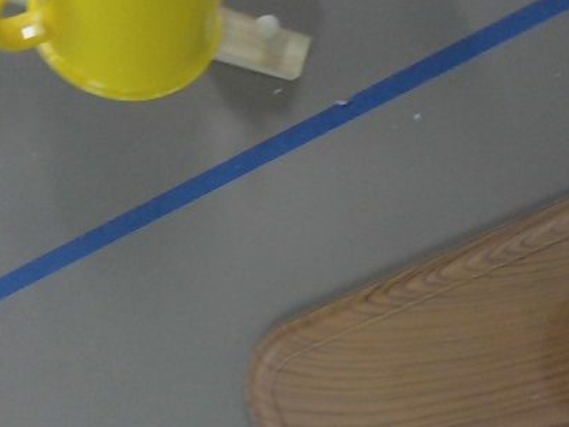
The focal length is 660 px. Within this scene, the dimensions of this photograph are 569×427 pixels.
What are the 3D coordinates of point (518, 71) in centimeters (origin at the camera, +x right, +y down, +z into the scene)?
(11.0, -6.7, 30.8)

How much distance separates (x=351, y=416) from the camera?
30.3cm

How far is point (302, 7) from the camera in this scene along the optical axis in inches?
12.35

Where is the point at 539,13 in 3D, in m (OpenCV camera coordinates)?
(0.119, -0.093, 0.306)

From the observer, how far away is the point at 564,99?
0.31m

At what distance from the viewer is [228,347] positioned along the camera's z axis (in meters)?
0.32

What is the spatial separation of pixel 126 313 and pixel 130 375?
0.03 meters

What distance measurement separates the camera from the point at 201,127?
320 mm

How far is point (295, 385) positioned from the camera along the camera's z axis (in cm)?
30.5

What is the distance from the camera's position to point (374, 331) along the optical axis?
0.30 metres

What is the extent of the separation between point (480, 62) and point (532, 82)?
0.085 feet

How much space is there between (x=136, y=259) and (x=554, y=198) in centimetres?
20.2

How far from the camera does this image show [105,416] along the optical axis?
328mm

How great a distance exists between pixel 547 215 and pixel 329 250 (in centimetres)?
10.1

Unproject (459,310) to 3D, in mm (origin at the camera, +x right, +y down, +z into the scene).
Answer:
(80, 44, 299)

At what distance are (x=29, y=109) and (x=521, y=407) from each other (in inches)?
10.79

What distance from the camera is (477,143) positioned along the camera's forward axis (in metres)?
0.31

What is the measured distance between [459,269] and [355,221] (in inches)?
2.09
